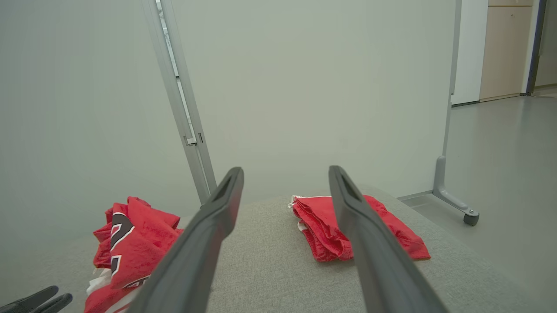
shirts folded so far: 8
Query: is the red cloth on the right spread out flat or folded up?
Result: folded up
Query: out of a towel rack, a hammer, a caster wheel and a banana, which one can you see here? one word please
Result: wheel
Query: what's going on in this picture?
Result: a gripper is held over a grey surface with two bundles of red fabric on it, in front of pale panels.
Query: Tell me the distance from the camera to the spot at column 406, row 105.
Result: 733 mm.
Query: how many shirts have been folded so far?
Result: 8 shirts
